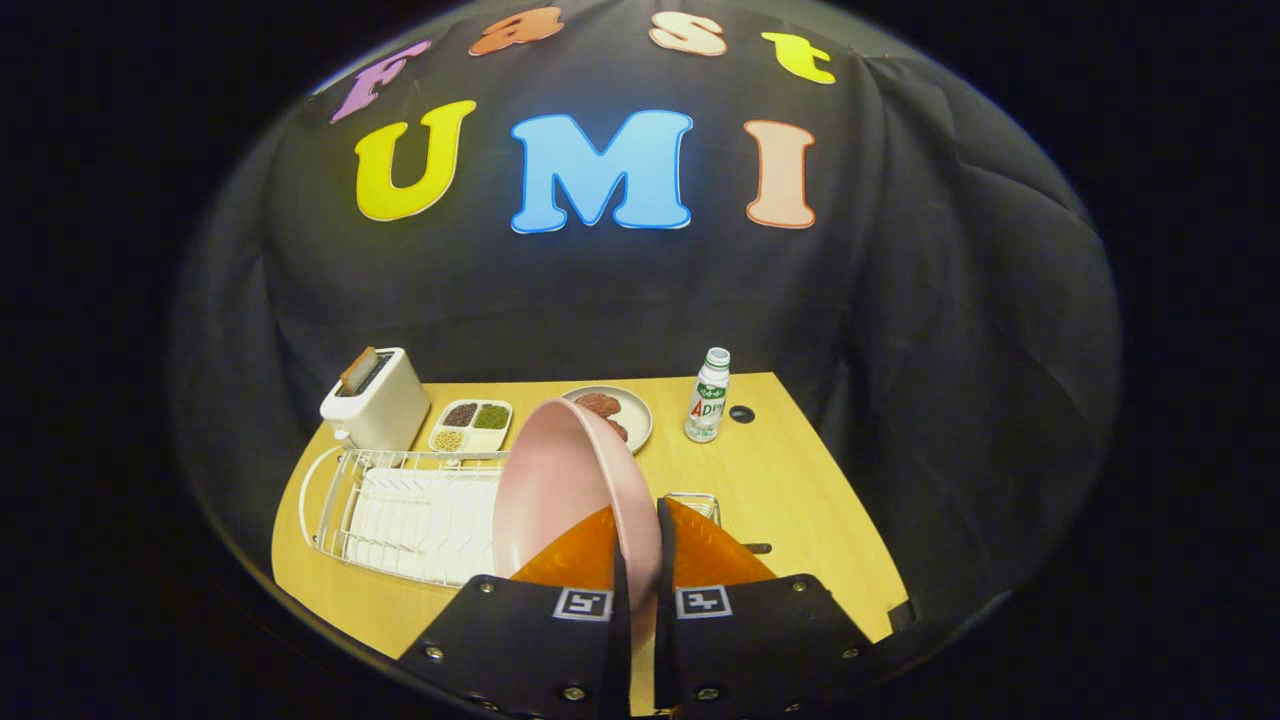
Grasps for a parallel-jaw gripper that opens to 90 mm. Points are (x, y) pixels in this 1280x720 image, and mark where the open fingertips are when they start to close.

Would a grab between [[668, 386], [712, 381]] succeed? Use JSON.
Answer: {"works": false, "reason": "misses"}

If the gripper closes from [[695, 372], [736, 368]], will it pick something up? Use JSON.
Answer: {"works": true}

